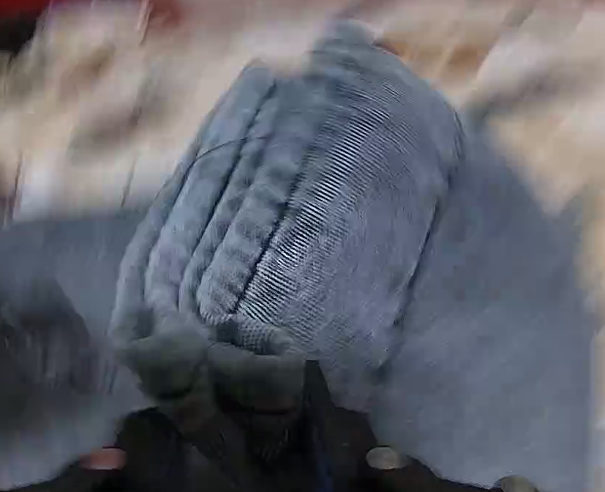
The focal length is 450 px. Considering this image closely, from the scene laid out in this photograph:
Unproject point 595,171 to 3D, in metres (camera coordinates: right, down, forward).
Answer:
(0.194, -0.048, 0.246)

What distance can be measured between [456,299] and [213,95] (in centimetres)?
31.5

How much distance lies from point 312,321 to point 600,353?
0.472 ft

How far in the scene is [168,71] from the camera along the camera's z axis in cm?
48.3

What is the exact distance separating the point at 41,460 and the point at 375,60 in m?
0.236

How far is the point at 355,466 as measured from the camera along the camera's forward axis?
85mm

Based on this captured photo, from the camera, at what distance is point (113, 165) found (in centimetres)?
36.0

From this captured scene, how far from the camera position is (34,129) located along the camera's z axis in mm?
436

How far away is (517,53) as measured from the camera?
38.2 centimetres

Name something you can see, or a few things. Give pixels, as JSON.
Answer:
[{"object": "pants", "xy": [344, 239]}]

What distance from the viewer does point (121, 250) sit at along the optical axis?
0.808ft

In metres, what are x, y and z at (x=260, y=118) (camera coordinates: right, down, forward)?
(-0.017, -0.055, 0.186)

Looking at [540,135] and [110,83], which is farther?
[110,83]

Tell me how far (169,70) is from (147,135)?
0.151m

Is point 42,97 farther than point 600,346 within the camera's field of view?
Yes

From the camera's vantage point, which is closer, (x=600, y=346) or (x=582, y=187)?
(x=600, y=346)

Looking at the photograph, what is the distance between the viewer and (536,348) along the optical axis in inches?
7.13

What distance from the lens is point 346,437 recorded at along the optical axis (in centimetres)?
9.4
